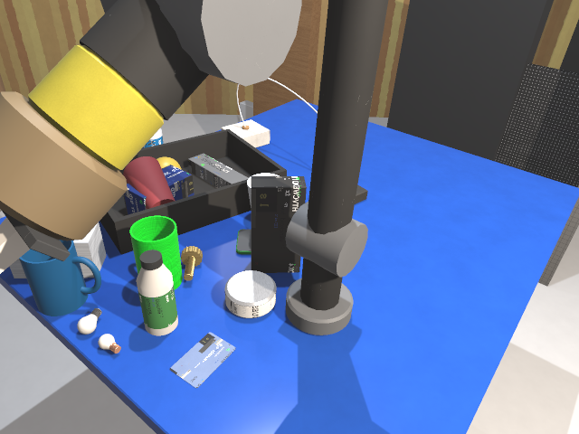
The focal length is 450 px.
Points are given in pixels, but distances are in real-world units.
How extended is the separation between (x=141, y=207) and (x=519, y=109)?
2091mm

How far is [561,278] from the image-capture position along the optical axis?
2109 mm

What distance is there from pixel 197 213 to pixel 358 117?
473mm

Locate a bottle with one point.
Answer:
(156, 294)

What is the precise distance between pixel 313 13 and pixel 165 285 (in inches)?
59.28

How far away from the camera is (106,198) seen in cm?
25.4

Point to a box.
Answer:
(274, 221)

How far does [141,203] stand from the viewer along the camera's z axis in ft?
2.88

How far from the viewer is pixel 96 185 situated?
0.795 feet

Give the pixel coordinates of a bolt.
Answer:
[191,260]

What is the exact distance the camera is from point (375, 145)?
1302 mm

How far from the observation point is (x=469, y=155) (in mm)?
1277

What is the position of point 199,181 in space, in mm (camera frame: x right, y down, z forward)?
(-217, -86, 1076)

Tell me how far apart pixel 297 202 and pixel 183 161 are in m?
0.48

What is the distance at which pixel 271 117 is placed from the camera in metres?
1.44

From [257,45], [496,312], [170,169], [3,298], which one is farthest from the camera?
[3,298]

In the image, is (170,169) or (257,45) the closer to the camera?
(257,45)

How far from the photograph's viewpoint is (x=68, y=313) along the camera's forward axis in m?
0.72

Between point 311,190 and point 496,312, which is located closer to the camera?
point 311,190

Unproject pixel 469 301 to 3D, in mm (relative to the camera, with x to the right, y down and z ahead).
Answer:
(315, 148, 784)

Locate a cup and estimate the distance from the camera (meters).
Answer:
(148, 181), 0.877 meters
